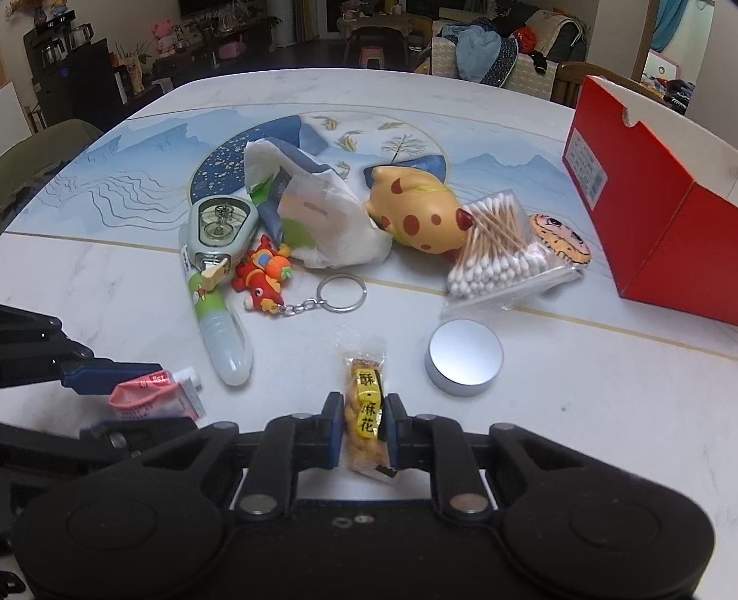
Q1. Can you measure the point at 249,91 to the point at 434,60 (cm)? A rough figure will do.
A1. approximately 149 centimeters

Q2. What depth would a depth sensor at the camera report for the point at 302,103 (cm)? A rough figure will do.
A2. approximately 42 centimeters

Q3. For the point at 249,91 and the point at 434,60, whose distance to the camera is larger?
A3. the point at 434,60

Q4. Length of the straight line joining the point at 184,262 and the point at 302,103 (cm)? A rough figure will do.
A4. approximately 32 centimeters

Q5. Could you tell me how far apart the point at 494,215 and the point at 610,121 really are (cm)? A rough figure will do.
A5. approximately 16 centimeters

Q6. the camera and the point at 184,262 more than 52 centimeters apart? Answer yes or no.
A6. no

Q7. I'd like the distance from the camera to the point at 180,164. In cm, please. A rough figure will do.
A7. approximately 33 centimeters

Q8. Tell me how far into the scene the point at 610,121 sits, measured from the camera. In cm, please. A rough figure will do.
A8. approximately 23 centimeters

